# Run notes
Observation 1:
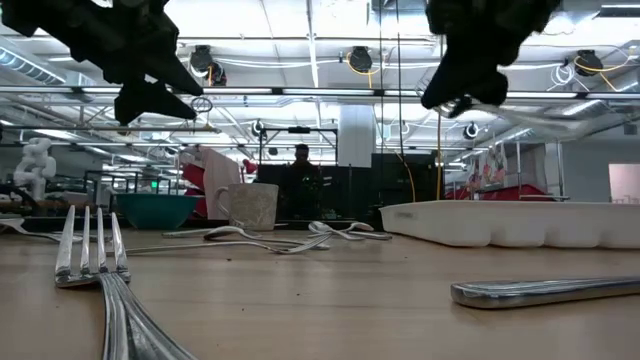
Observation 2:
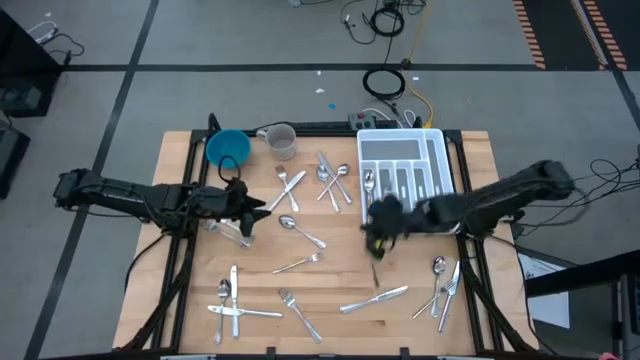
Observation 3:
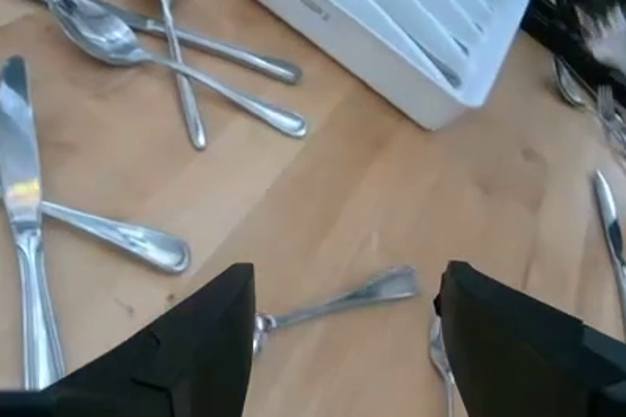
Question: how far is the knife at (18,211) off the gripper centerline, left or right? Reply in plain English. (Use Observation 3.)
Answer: The TCP must translate sideways to align with the knife at (18,211), by 0.145 metres left.

